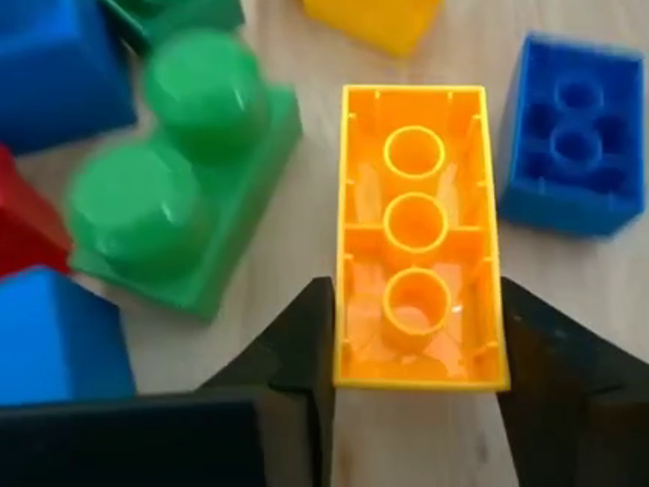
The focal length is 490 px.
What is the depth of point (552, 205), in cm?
11.8
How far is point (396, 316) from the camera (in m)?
0.094
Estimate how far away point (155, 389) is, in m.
0.117
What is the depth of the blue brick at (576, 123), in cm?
12.9
